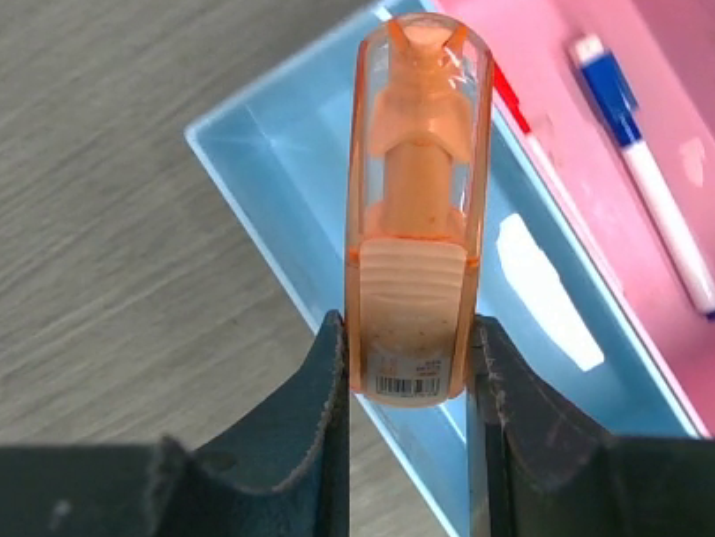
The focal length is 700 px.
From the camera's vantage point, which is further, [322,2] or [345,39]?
[322,2]

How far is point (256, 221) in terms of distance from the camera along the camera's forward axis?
0.640 feet

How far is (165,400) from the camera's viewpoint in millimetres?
274

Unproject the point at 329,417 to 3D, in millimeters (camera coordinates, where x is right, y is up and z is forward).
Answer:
(-3, -19, 92)

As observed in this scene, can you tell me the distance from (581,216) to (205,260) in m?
0.140

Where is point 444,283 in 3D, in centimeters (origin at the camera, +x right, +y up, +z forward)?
(1.6, -0.3, 12.3)

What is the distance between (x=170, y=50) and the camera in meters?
0.258

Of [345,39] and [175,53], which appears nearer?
[345,39]

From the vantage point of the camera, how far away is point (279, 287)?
0.264 metres

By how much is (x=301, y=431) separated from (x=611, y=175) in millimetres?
194

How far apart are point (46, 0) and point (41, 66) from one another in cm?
2.4

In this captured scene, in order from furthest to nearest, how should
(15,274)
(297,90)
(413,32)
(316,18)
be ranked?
(15,274) > (316,18) > (297,90) > (413,32)

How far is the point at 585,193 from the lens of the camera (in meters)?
0.246

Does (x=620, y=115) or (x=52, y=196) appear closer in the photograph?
(x=620, y=115)

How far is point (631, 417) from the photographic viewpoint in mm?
253

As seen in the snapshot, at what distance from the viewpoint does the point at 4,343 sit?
10.92 inches

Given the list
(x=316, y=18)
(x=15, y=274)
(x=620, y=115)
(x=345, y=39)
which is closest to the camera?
(x=345, y=39)

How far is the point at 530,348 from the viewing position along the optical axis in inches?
10.08

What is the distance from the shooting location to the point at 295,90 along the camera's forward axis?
20.8 centimetres

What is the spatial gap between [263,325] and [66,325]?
7.5cm

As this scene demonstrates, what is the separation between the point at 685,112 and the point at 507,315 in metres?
0.099

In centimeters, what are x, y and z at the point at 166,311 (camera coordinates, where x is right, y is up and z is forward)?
(-7.1, -1.6, 27.0)

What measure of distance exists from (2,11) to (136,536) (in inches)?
10.83
